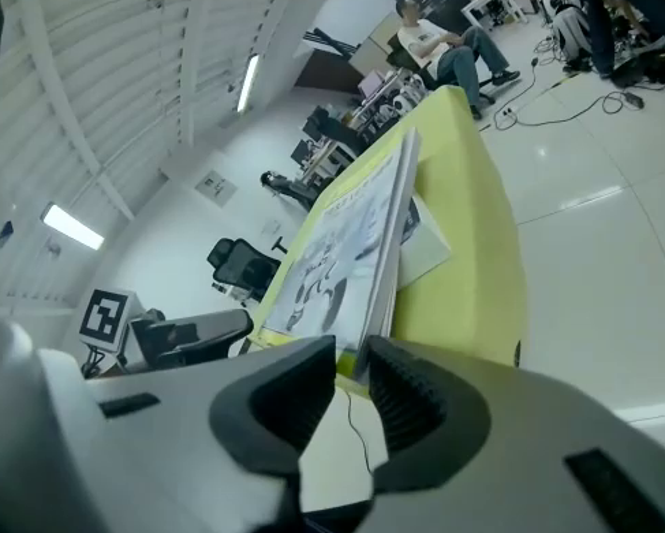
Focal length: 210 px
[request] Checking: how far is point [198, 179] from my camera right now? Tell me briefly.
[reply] Along the camera's viewing axis, point [198, 179] is 307.7 cm out.
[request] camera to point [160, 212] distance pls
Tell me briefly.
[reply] Measured from the camera, point [160, 212] is 279.7 cm away.
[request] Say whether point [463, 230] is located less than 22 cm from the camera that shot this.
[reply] yes
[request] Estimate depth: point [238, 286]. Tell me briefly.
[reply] In this image, the depth of point [238, 286] is roughly 199.9 cm.
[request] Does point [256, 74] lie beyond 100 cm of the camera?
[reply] yes
